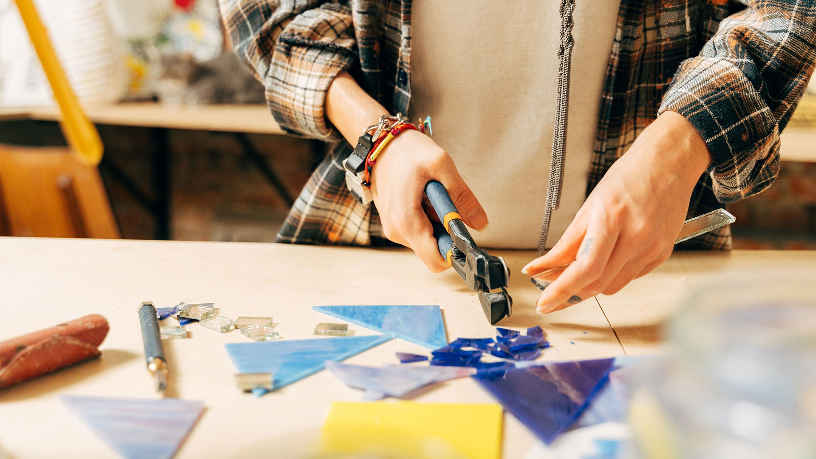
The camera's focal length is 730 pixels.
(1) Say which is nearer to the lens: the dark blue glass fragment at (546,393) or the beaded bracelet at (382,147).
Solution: The dark blue glass fragment
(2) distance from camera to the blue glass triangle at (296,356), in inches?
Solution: 20.2 in
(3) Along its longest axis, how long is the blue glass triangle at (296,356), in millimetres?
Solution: 114 mm
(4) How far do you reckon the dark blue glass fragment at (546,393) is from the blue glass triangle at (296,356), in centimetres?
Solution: 17.3 cm
